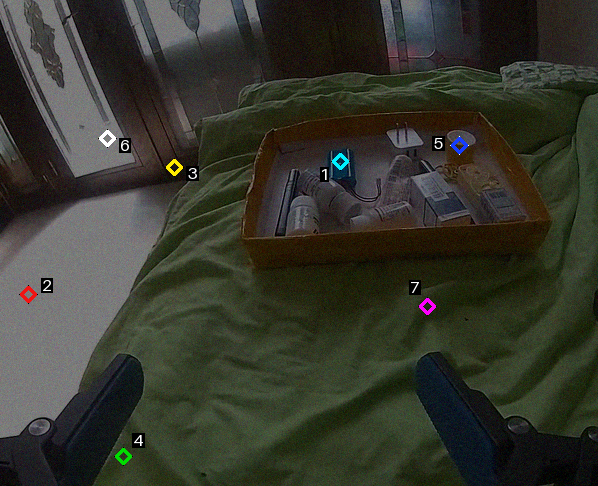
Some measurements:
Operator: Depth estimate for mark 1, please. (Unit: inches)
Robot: 15.4 in.
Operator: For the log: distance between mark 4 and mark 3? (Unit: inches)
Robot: 57.1 in.
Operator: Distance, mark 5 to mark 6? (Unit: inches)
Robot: 62.6 in.
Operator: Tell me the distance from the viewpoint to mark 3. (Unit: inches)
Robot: 57.4 in.
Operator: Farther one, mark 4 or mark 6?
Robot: Mark 6.
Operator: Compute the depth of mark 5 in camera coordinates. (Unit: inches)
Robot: 14.2 in.
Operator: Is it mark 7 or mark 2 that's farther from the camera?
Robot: Mark 2.
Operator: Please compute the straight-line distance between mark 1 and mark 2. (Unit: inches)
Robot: 63.0 in.
